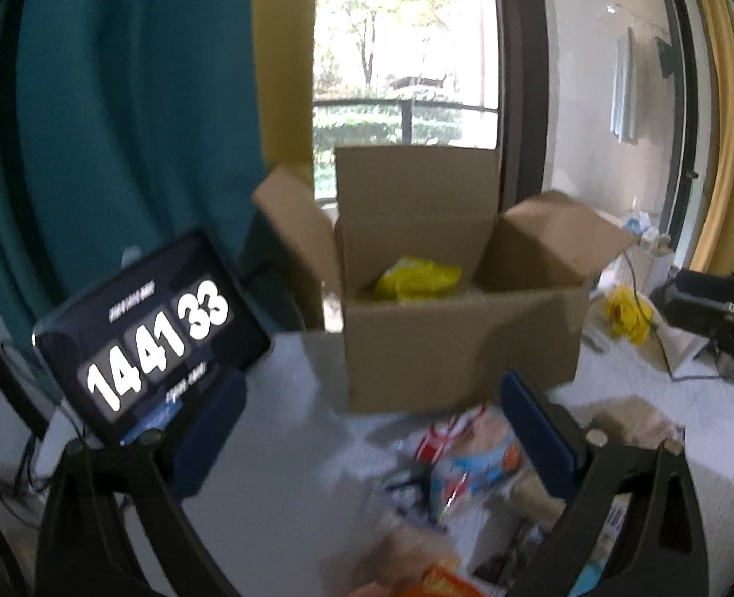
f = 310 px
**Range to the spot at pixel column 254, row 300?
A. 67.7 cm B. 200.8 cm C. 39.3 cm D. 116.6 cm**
C

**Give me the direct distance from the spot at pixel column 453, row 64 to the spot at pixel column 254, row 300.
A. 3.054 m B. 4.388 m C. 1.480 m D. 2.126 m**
D

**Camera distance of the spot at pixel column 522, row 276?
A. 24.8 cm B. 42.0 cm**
B

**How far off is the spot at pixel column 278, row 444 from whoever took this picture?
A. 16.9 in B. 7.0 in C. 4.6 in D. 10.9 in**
D

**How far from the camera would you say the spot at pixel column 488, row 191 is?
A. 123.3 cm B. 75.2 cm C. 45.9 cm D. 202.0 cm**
C

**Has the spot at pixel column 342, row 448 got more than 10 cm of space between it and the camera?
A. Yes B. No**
A

